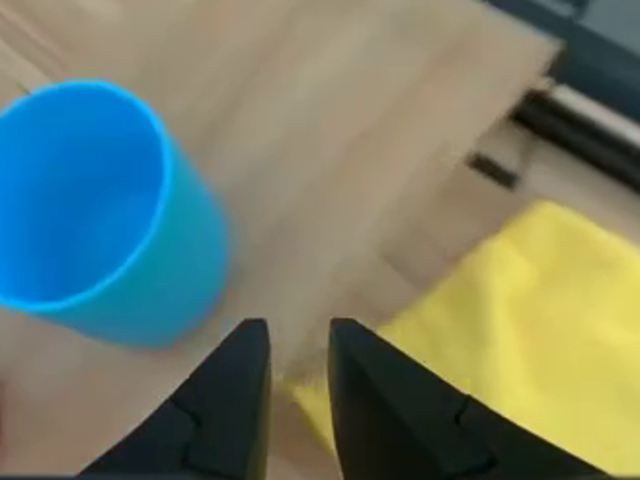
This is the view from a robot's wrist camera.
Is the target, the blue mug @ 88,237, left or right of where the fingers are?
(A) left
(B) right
A
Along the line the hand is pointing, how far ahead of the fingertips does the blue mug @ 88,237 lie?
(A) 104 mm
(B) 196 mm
B
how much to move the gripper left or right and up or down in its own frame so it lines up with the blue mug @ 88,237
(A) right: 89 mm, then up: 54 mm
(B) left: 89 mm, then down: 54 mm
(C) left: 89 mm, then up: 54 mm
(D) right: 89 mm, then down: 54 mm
B
